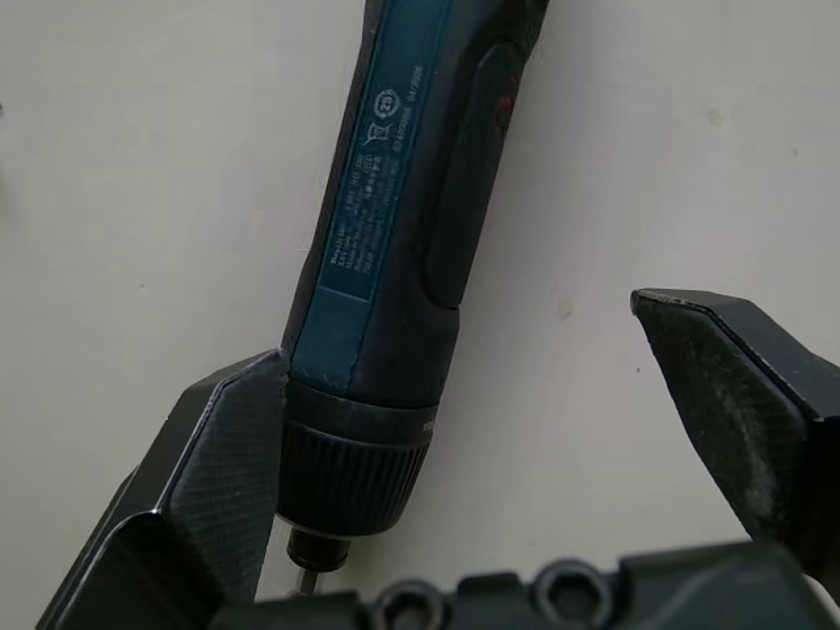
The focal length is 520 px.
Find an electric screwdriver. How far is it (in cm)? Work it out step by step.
Pixel: (372, 331)
Endpoints: (306, 263), (458, 304)
Size in the image = √((458 − 306)² + (304 − 263)²) = 157 px
True size ≈ 3.4 cm
Depth = focal length × true size ÷ size in the image = 520 × 3.4 ÷ 157 = 11.3 cm
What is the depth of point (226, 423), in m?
0.07
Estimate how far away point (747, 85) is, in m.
0.12
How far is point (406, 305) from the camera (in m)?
0.11
